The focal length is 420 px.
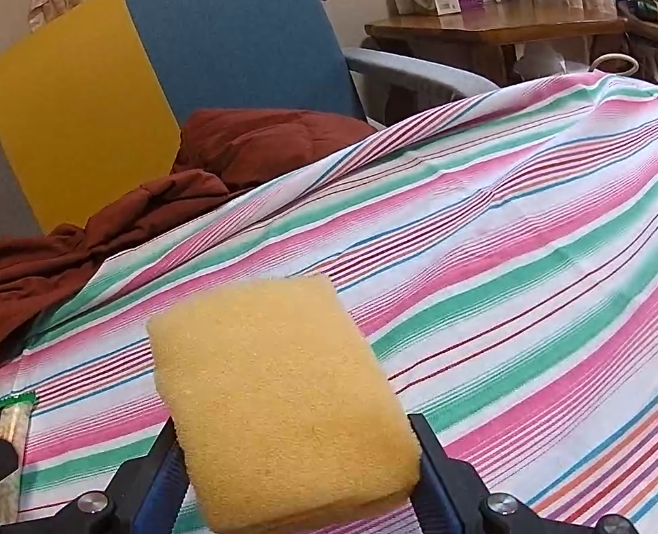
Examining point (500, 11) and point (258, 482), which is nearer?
point (258, 482)

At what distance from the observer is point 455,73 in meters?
0.54

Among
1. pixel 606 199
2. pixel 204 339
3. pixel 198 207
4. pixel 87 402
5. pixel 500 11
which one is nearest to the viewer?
pixel 204 339

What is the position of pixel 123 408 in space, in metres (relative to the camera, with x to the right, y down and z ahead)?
(-0.109, 0.074, 0.194)

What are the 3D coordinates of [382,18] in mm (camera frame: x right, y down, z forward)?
(171, -744, 1081)

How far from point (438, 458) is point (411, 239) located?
0.562ft

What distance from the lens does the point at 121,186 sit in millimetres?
782

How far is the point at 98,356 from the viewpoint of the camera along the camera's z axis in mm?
234

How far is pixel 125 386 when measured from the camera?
0.21m

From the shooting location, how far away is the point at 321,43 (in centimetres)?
78.8

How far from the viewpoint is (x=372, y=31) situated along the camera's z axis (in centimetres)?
100.1

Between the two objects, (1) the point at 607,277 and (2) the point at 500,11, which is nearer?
(1) the point at 607,277

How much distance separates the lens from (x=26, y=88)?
658 millimetres

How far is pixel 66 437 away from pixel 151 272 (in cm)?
13.5

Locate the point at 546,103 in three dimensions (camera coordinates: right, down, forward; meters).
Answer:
(0.220, -0.168, 0.356)

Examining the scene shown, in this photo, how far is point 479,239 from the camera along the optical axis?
22.8cm

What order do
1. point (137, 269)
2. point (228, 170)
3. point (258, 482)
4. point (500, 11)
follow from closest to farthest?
point (258, 482)
point (137, 269)
point (228, 170)
point (500, 11)

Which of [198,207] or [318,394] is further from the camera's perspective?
[198,207]

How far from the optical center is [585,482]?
10.9 cm

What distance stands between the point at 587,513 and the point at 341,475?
0.302 ft

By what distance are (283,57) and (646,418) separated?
0.85m

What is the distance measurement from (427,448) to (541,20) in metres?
0.93

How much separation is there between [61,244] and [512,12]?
1034mm
